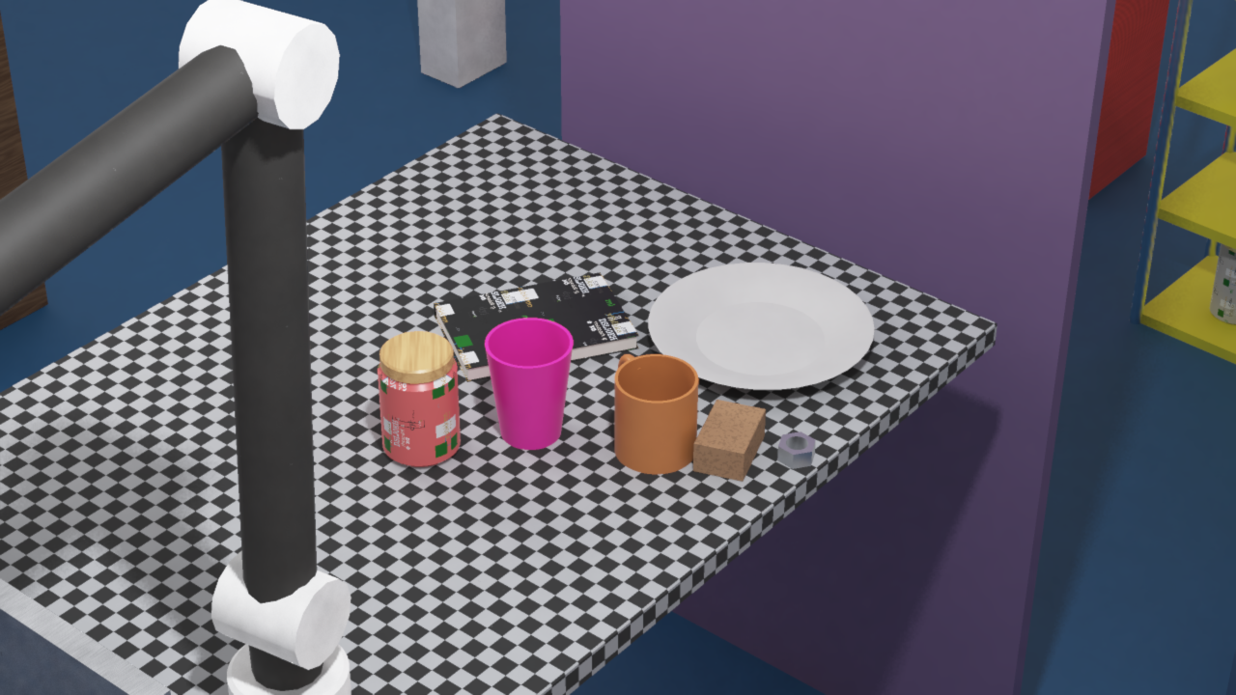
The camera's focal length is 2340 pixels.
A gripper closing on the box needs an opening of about 0.2 ft.
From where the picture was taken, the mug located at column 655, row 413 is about 7.0 ft away.
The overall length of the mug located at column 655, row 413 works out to 0.4 ft.
